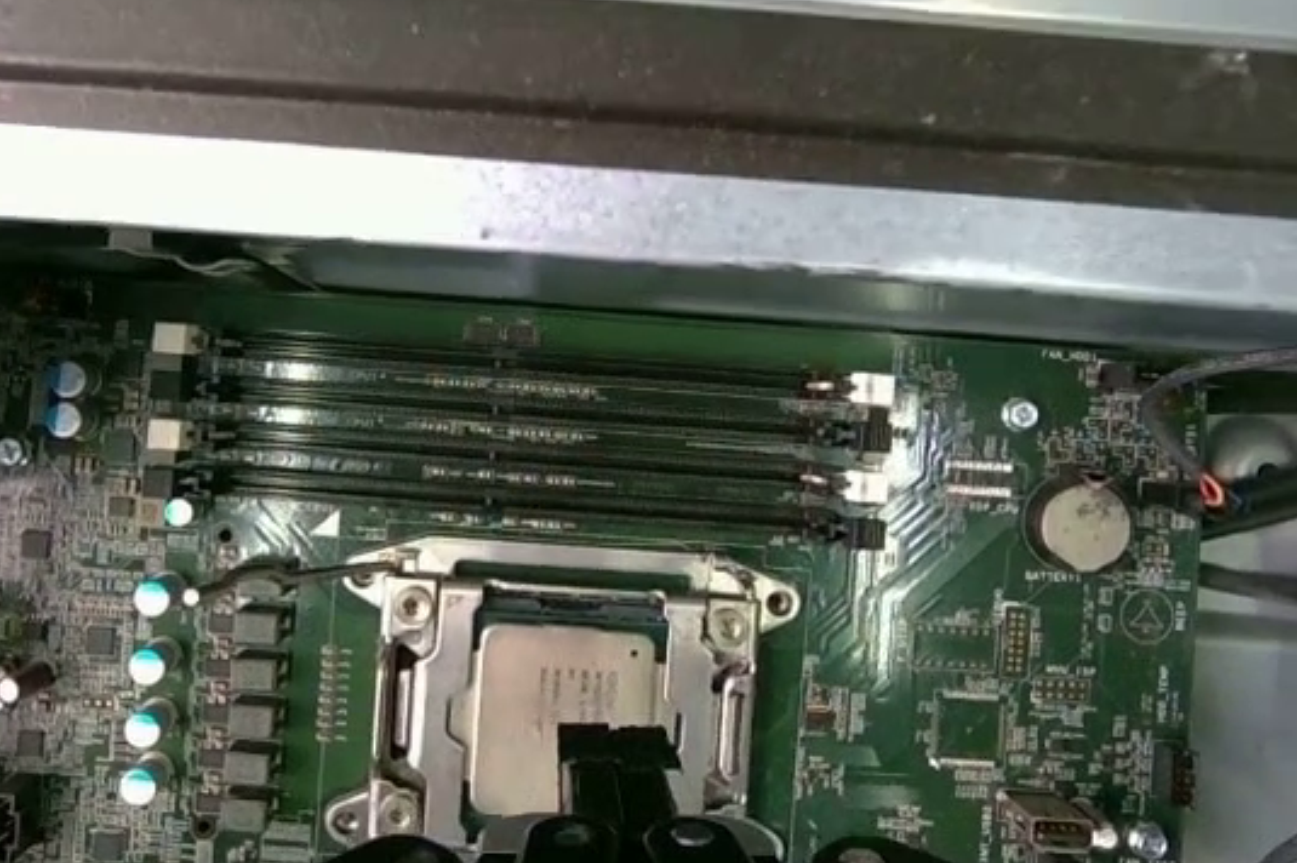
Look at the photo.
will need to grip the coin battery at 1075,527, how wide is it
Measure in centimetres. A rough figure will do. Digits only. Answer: 2
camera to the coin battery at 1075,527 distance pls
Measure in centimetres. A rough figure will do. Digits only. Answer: 21
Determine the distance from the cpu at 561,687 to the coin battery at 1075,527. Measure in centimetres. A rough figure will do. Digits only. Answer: 12
